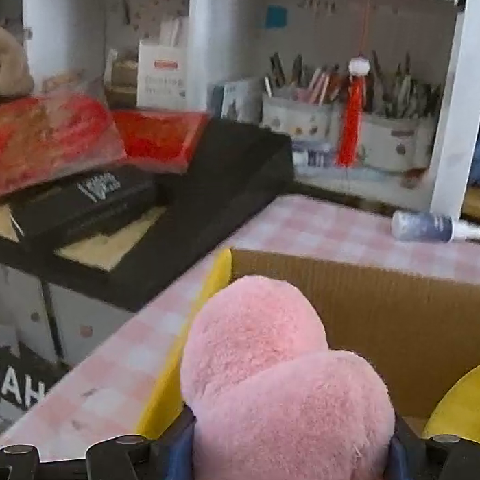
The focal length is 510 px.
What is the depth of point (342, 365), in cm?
11.7
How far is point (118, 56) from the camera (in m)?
0.92
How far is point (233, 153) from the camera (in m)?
0.64
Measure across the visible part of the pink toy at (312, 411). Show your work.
Real size ≈ 4.7 cm
Opposite edges: (194, 433), (389, 398)
Apparent size = √((389 - 194)² + (433 - 398)²) = 198 px
